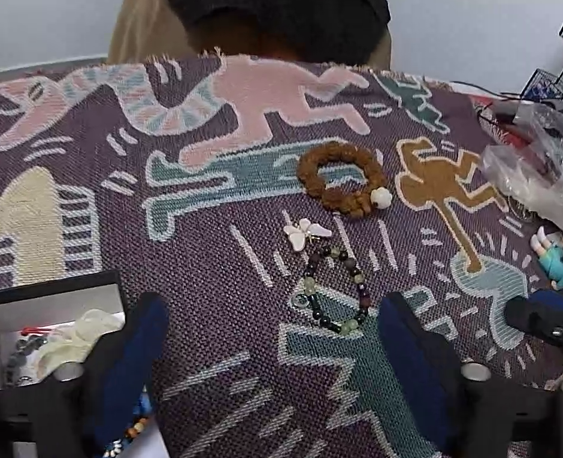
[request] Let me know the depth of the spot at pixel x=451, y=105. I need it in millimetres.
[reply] 516 mm
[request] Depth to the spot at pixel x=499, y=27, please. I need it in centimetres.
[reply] 80.8 cm
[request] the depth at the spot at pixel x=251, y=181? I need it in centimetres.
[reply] 33.3 cm
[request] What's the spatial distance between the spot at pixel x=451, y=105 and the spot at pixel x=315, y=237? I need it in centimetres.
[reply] 37.7 cm
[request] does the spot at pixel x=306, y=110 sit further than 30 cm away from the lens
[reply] yes
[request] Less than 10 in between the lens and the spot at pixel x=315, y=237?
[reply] no
